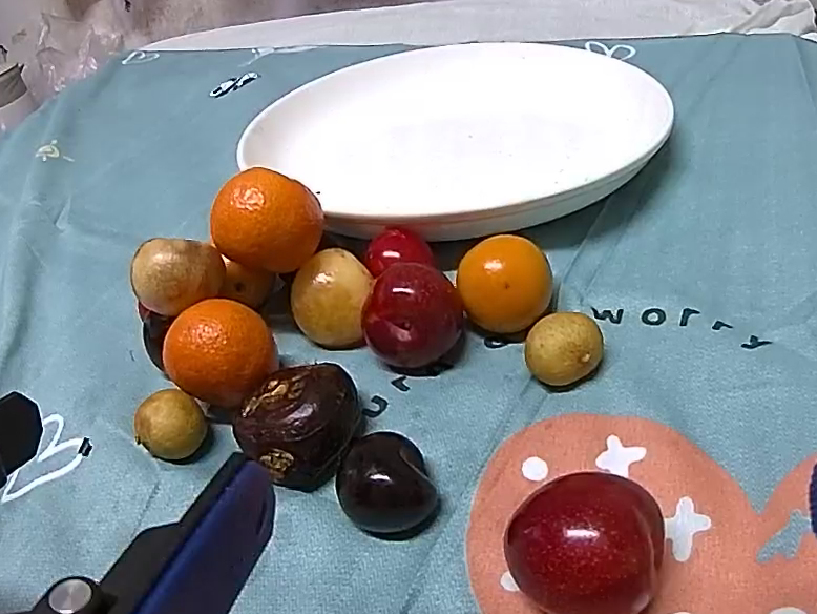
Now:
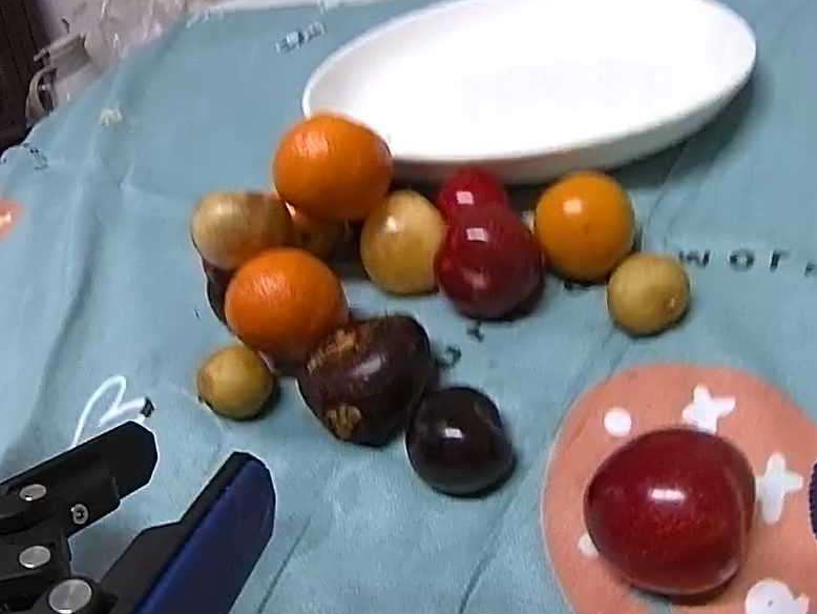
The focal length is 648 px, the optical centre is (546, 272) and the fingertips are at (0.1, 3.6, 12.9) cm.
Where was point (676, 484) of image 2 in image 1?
[590, 523]
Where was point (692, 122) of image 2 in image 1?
[611, 183]
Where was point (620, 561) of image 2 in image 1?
[539, 596]
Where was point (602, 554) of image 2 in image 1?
[522, 589]
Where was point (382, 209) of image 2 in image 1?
[313, 263]
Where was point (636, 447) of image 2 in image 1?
[552, 490]
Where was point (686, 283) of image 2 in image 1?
[600, 338]
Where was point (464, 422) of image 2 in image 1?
[391, 466]
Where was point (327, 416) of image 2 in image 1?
[261, 460]
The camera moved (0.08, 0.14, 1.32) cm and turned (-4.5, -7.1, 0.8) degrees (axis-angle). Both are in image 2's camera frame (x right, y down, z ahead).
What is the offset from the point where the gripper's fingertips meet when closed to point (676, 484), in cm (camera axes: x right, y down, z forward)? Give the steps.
Same point in image 1: (590, 523)
Lens distortion: too large to triangulate
Depth by eye: about 13.5 cm
Right of the camera: about 2.9 cm
Down from the camera: about 4.6 cm
Offset = (right, down, depth) - fingertips = (2.9, 4.6, 13.5) - (0.1, 3.6, 12.9) = (2.8, 1.0, 0.6) cm
Would the fingertips close on that exact spot? maybe
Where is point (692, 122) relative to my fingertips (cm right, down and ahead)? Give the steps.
Same point in image 1: (611, 183)
Lens distortion: small
Corrected for the turn = (611, 183) rotated by (4.5, 7.1, -0.8) degrees = (693, 127)
Parallax in y = 127 - 122 = 5 px, too small to triangulate
Depth by eye: about 27.6 cm
Right of the camera: about 6.5 cm
Down from the camera: about -6.6 cm
Offset = (right, down, depth) - fingertips = (6.5, -6.6, 27.6) - (0.1, 3.6, 12.9) = (6.4, -10.2, 14.7) cm
Would the fingertips close on that exact spot? no
